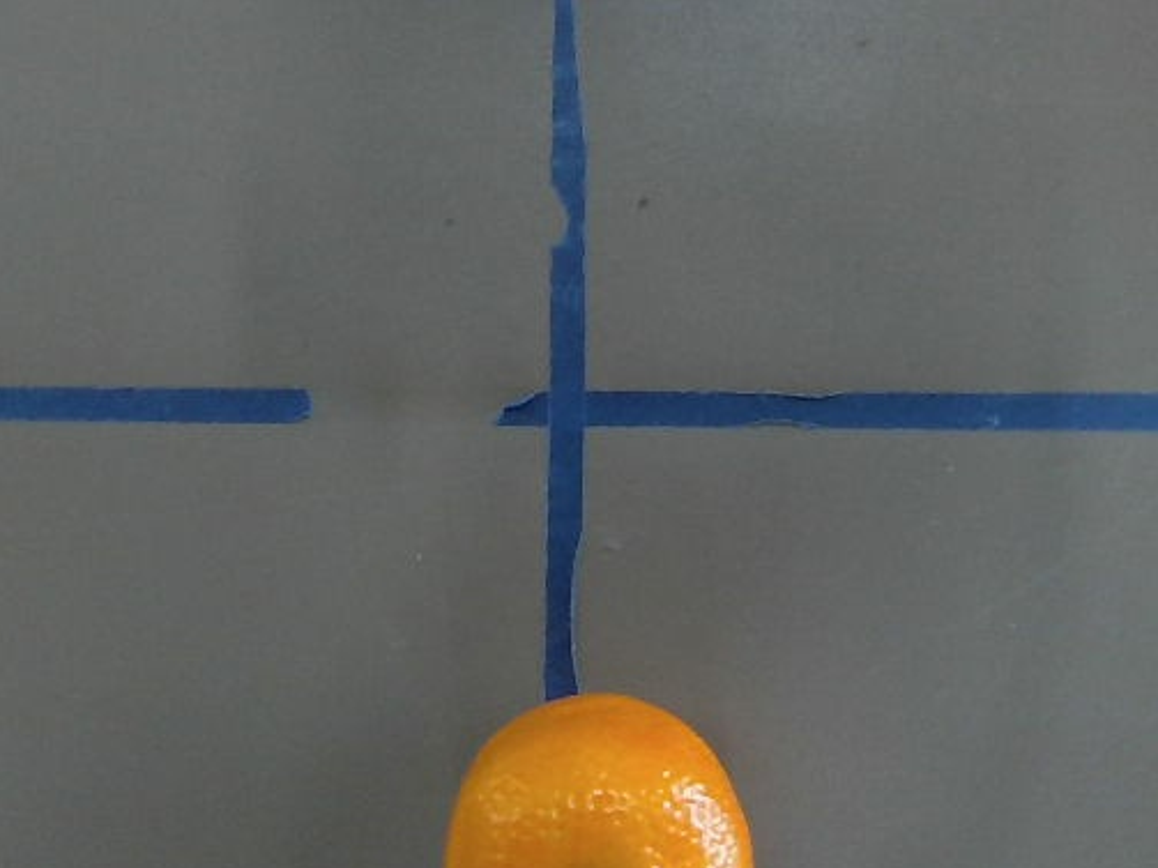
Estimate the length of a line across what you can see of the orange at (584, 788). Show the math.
Real size ~ 6.3 cm
Edge pixels: (461, 788), (730, 788)
Apparent size = 730 - 461 = 269 px
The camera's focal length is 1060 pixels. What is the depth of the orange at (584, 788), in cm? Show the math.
Distance = focal length * real size / apparent size = 1060 * 6.3 / 269 = 24.8 cm
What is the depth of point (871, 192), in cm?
29.2
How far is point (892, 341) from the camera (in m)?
0.288
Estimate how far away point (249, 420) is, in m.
0.302
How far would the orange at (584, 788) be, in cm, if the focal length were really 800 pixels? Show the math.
Distance = focal length * real size / apparent size = 800 * 6.3 / 269 = 18.7 cm
